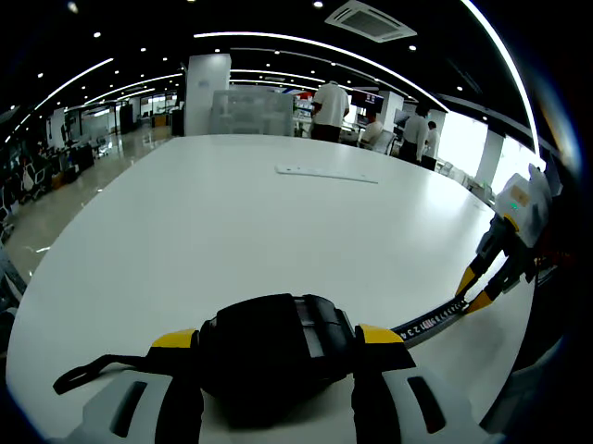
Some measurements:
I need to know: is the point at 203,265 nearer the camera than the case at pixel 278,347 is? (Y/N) N
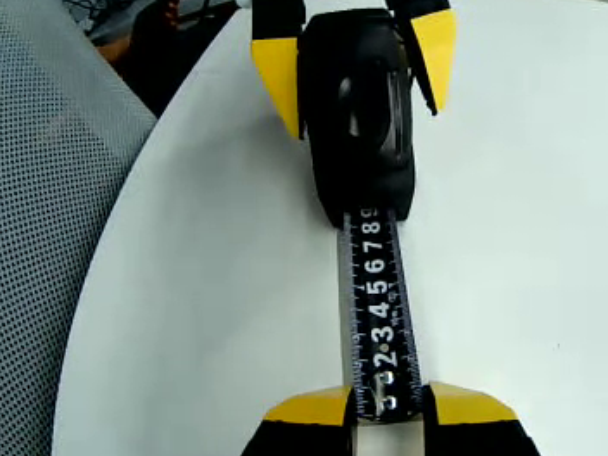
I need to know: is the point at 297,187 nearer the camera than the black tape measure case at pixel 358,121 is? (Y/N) N
